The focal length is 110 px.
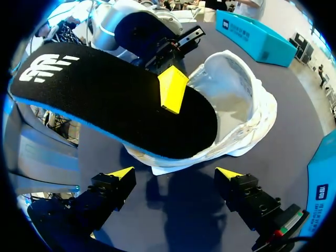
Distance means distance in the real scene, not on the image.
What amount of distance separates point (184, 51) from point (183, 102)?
0.274ft

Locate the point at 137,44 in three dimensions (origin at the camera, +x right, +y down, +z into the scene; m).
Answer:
(-0.054, -0.118, 0.115)

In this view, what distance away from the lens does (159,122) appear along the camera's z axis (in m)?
0.081

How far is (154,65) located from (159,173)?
0.537 feet

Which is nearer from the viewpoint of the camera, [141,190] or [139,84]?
[139,84]

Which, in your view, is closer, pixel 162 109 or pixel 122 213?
pixel 162 109

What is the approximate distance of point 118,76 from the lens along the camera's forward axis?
6.2 cm

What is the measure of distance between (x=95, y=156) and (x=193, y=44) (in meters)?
0.294

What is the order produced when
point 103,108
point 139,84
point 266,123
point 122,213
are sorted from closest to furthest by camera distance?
point 103,108
point 139,84
point 266,123
point 122,213

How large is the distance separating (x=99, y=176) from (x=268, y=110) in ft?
0.726

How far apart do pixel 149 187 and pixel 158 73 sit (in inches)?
7.12

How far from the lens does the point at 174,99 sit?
9.3 cm

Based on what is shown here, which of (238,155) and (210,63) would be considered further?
(238,155)

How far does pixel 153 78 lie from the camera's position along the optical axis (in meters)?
0.086

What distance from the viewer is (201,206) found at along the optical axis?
0.154m

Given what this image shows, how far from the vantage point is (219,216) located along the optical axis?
0.141m

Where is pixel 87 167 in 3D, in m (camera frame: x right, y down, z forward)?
(-0.221, 0.096, 0.200)

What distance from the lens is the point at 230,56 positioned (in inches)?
2.72

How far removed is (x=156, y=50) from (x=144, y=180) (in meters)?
0.210

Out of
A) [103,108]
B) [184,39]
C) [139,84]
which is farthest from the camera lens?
[184,39]

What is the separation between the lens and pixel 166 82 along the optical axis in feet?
0.293

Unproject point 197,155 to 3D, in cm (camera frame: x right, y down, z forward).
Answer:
(2.2, 2.5, 10.5)

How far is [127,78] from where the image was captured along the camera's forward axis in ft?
0.218
